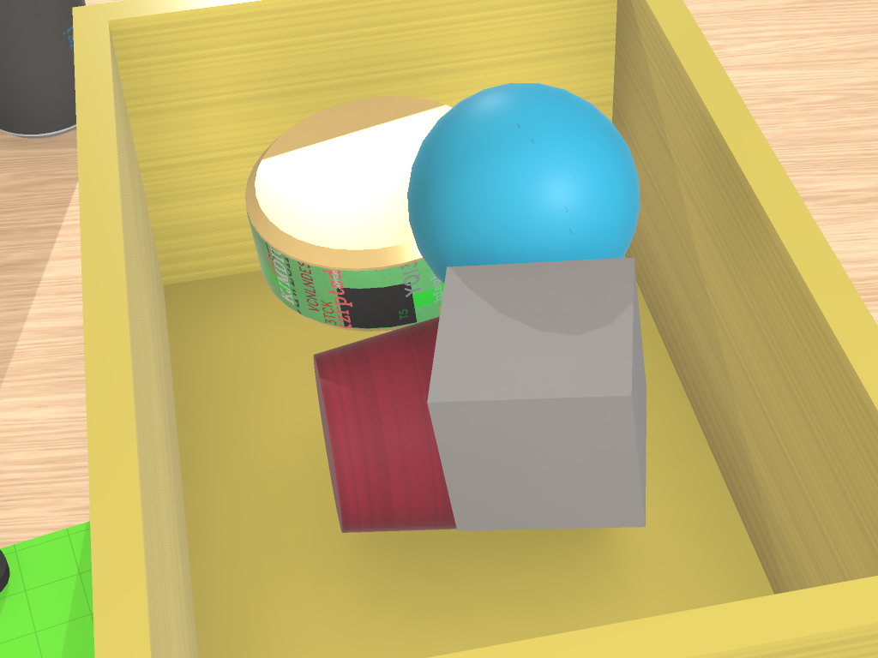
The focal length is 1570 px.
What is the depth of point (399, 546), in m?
0.505
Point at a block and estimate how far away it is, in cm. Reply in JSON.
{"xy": [541, 396], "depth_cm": 38.3}
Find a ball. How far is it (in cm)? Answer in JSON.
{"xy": [522, 182], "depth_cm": 42.0}
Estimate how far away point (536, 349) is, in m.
0.395
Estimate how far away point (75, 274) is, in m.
0.620
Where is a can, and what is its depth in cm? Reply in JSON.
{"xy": [345, 216], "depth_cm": 48.8}
